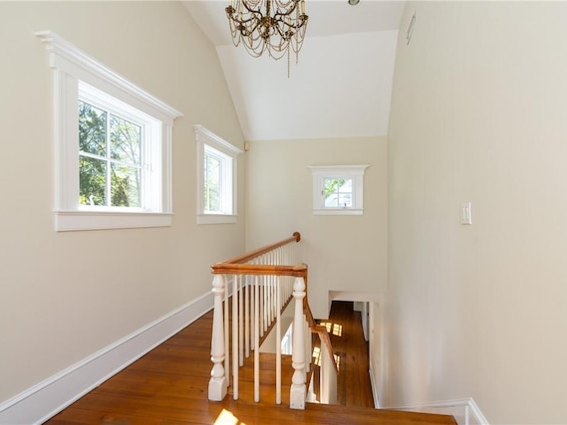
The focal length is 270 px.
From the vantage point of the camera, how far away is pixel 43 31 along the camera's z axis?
155 cm

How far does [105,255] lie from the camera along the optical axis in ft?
6.46

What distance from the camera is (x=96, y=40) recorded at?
6.16 feet

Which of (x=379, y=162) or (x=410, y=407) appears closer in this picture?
(x=410, y=407)

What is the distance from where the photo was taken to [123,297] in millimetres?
2126

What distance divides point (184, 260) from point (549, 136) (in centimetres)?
290

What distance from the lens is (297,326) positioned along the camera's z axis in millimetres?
1578

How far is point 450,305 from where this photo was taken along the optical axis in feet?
5.25

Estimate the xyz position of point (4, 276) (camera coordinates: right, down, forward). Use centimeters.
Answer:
(-139, 32, 142)

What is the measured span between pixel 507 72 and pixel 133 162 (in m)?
2.57

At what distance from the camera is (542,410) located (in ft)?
2.94

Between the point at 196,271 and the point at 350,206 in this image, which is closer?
the point at 196,271

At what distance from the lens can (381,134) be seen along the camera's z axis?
13.9ft

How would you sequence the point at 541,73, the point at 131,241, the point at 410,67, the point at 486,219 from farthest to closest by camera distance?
the point at 410,67
the point at 131,241
the point at 486,219
the point at 541,73

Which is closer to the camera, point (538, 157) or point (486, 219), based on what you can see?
point (538, 157)

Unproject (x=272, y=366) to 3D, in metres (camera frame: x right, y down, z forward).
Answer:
(-0.08, 1.20, 2.10)

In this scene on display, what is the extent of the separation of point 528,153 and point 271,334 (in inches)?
145

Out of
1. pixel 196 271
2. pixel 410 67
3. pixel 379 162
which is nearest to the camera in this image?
pixel 410 67

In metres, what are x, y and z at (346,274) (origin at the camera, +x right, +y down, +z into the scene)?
(1.05, 1.02, 4.41)

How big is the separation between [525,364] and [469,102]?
48.4 inches

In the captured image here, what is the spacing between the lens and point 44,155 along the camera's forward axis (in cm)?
158

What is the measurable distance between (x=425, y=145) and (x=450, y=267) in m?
1.02

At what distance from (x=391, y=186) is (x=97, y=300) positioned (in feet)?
11.8
